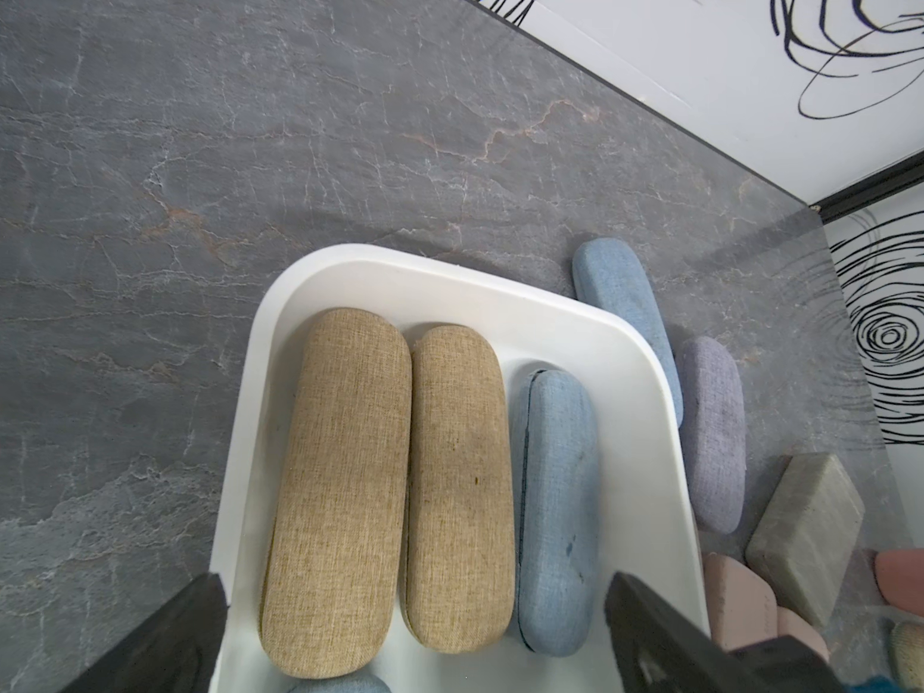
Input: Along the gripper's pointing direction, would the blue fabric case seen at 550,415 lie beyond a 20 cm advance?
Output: No.
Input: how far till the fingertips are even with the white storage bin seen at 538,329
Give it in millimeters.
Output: 164 mm.
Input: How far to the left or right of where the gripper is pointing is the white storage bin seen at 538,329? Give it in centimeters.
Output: Maybe 7.4 cm right.
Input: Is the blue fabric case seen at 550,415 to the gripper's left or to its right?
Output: Right, as far as I can tell.
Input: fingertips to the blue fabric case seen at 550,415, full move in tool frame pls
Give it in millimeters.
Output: It's 83 mm right, 54 mm down and 147 mm forward.
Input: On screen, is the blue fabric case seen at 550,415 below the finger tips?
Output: No.
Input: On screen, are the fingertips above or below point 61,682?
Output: In the image, the fingertips are above point 61,682.
